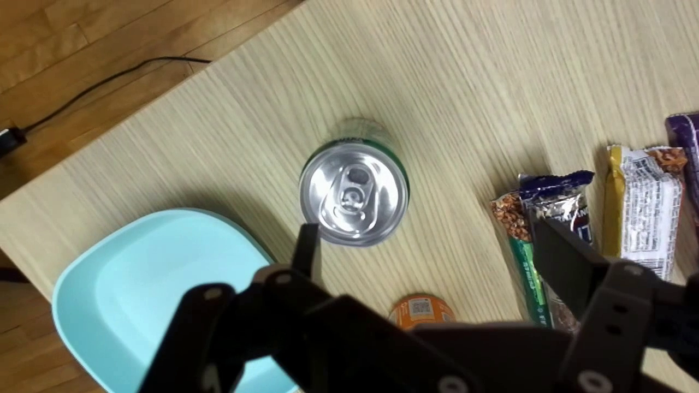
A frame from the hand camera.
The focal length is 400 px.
whether the green can at column 354, row 191 is farther from the viewer than the orange can at column 422, row 311
Yes or no?
No
Figure out the depth difference between the spot at column 89, row 174 and the closer spot at column 667, row 39
In inches, please. Use a full sentence.
The spot at column 89, row 174 sits deeper in the scene than the spot at column 667, row 39, by 1.7 inches.
Looking at this photo, what's the depth of the spot at column 131, row 39, in inches? Use a full sentence.
Measured from the camera, the spot at column 131, row 39 is 38.3 inches away.
